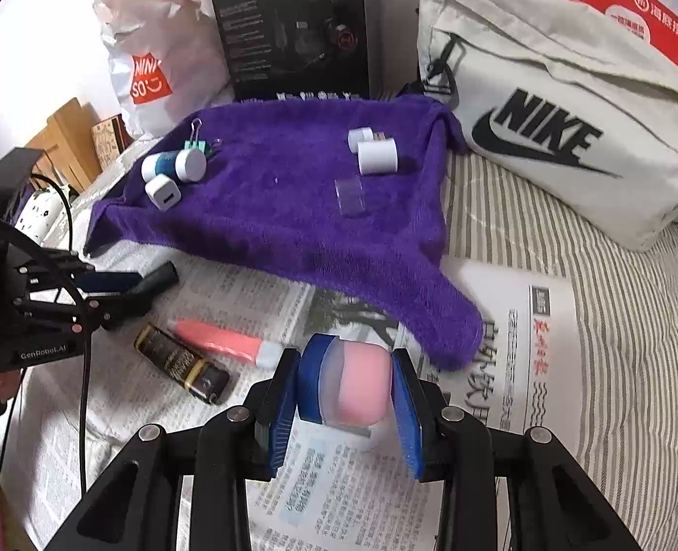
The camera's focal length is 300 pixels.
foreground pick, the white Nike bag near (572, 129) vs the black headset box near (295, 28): white Nike bag
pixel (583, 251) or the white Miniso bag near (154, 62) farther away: white Miniso bag near (154, 62)
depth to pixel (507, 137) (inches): 8.5
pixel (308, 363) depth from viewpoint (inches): 4.2
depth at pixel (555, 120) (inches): 6.6
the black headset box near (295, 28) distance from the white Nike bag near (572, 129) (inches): 13.0
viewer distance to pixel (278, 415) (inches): 3.1
